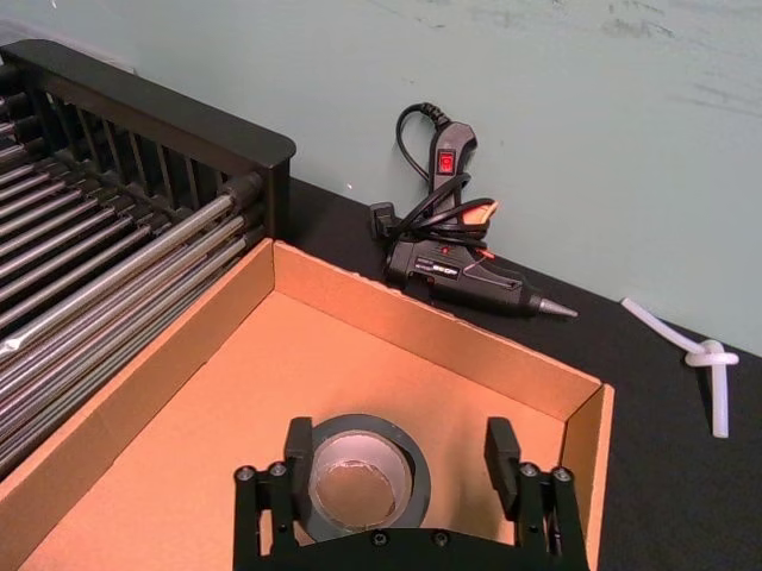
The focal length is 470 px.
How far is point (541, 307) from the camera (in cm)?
29.7
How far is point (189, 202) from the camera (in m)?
0.304
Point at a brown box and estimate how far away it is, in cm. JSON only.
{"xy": [292, 338], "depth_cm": 27.1}
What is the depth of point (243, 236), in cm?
25.7
